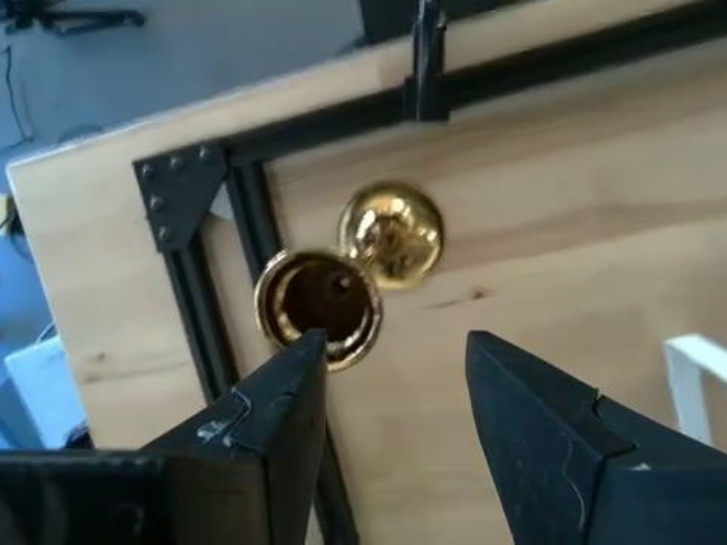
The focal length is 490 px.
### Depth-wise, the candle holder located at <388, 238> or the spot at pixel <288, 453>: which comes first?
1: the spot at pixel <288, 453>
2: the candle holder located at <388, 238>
1

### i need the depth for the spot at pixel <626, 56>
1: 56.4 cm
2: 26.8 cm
2

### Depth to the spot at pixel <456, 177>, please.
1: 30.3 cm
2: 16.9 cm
1

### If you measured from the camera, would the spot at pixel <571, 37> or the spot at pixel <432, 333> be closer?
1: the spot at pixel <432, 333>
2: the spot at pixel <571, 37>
2

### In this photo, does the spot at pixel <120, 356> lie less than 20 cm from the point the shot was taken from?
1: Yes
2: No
2

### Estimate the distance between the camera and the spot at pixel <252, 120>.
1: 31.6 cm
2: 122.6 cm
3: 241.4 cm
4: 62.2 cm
1

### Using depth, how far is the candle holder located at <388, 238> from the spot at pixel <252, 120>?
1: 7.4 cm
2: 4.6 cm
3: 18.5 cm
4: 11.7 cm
4

